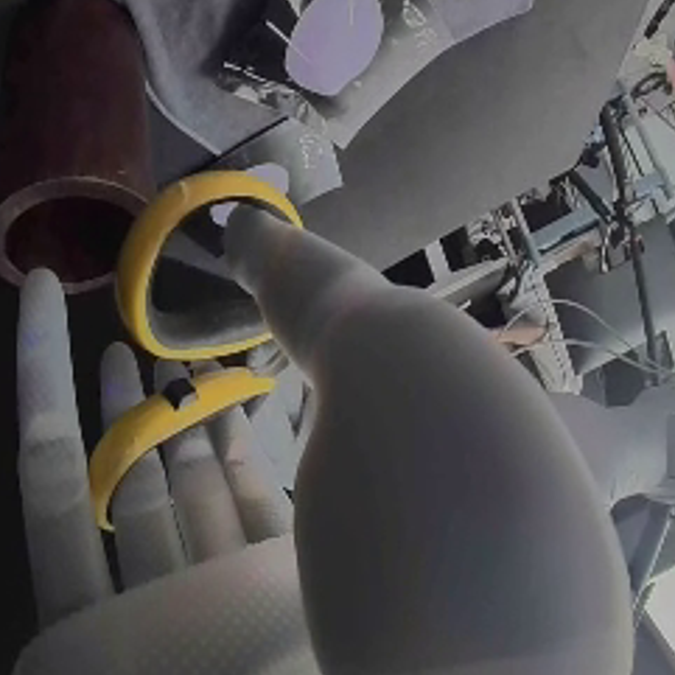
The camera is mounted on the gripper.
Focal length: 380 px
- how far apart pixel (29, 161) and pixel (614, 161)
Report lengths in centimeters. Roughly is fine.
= 93
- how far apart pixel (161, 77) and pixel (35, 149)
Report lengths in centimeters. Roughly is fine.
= 13
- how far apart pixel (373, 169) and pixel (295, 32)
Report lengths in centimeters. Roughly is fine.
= 22
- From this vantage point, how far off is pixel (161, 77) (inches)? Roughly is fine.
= 8
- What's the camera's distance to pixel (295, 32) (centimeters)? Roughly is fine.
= 22
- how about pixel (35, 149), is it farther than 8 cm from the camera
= yes
